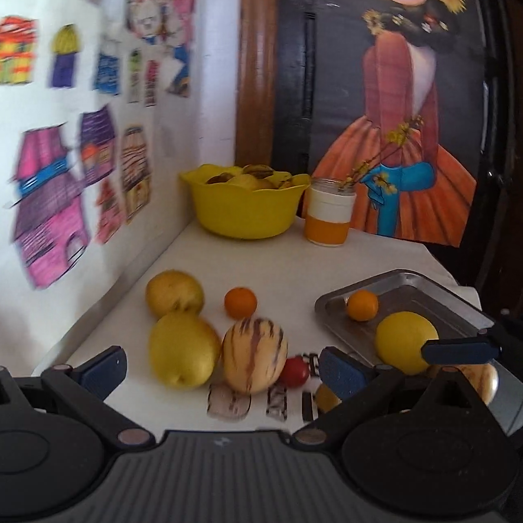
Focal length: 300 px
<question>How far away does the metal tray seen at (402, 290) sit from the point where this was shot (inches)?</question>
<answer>I'd say 13.9 inches.</answer>
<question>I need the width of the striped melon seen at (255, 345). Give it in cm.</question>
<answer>roughly 4.5 centimetres</answer>
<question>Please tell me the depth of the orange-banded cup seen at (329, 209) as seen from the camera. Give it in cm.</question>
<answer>Around 45.5 centimetres.</answer>
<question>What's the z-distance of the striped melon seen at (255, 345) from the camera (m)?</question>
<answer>It's roughly 0.198 metres from the lens.</answer>
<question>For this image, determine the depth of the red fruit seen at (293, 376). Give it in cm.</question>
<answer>Approximately 21.6 centimetres.</answer>
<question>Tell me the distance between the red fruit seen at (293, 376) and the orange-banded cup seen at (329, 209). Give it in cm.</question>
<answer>About 32.4 centimetres, straight-line.</answer>
